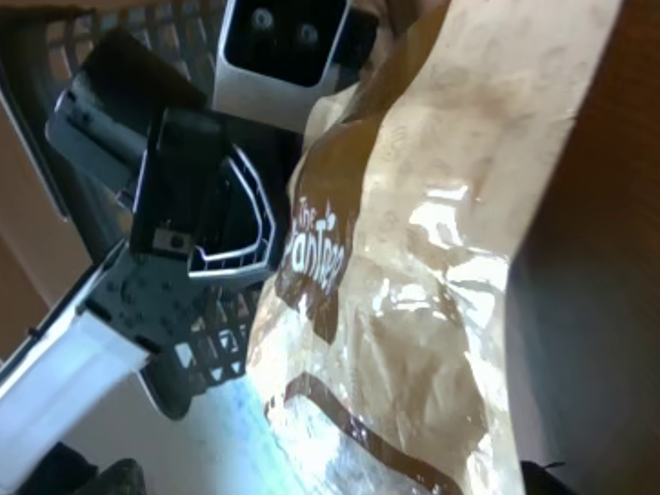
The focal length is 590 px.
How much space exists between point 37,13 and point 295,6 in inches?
14.36

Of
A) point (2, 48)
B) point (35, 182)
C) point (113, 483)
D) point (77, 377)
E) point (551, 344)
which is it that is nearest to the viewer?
point (113, 483)

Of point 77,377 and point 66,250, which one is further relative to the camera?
point 66,250

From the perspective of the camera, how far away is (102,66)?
11.44 inches

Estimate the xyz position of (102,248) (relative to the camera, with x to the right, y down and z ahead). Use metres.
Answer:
(-0.202, 0.001, 0.523)

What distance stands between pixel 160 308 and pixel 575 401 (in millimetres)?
251

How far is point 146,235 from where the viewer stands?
9.73 inches

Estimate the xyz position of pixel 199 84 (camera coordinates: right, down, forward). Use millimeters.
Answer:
(-109, -135, 497)

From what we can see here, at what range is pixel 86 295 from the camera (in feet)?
1.091

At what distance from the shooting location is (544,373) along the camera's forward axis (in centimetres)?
15.0

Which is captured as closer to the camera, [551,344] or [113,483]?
[113,483]

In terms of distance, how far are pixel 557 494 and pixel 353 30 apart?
0.651 ft

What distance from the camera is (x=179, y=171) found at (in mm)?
236

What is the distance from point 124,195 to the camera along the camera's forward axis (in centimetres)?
32.2

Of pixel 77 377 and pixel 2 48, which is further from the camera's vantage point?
pixel 2 48

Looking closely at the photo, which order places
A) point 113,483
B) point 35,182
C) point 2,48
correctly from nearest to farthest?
point 113,483 < point 2,48 < point 35,182

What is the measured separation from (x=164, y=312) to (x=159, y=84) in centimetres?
12.4

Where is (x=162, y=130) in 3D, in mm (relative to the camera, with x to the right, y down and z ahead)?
(-66, -46, 233)

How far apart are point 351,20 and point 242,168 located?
0.072 m

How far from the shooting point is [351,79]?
244 mm

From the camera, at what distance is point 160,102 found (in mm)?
299

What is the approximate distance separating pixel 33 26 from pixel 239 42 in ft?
1.109

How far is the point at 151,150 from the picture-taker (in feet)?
0.777
